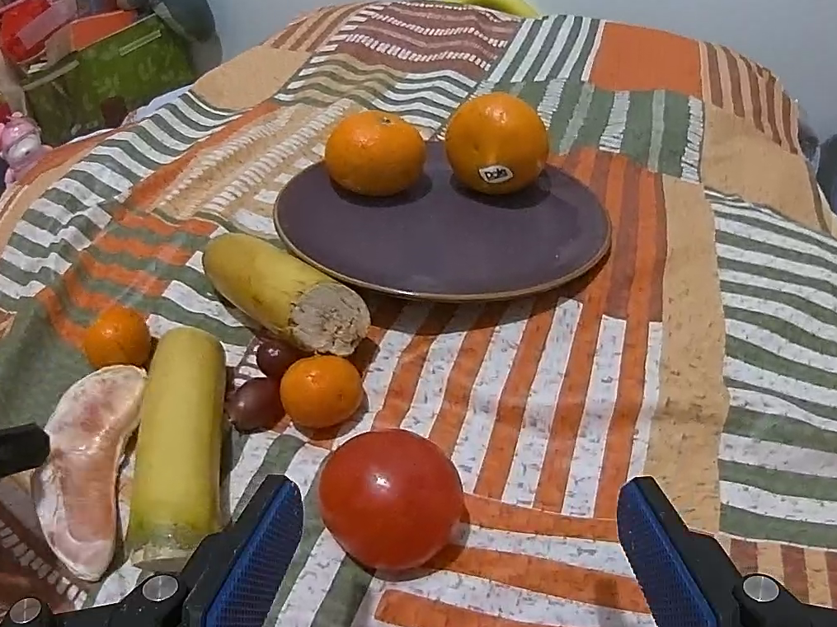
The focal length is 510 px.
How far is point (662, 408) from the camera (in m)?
0.204
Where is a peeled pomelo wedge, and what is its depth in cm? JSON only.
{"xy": [89, 463], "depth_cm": 17.2}
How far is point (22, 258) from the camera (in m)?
0.294
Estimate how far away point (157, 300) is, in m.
0.253
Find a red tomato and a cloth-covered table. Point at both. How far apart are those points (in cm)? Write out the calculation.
Red tomato: at (390, 498), depth ≈ 15.2 cm
Cloth-covered table: at (786, 323), depth ≈ 23.6 cm
Difference across the image ≈ 21.0 cm
Depth difference = 23.6 − 15.2 = 8.4 cm
Straight-line distance = √(difference across the image² + depth difference²) = √(21.0² + 8.4²) = 22.6 cm
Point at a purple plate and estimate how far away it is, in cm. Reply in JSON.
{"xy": [456, 245], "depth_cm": 28.1}
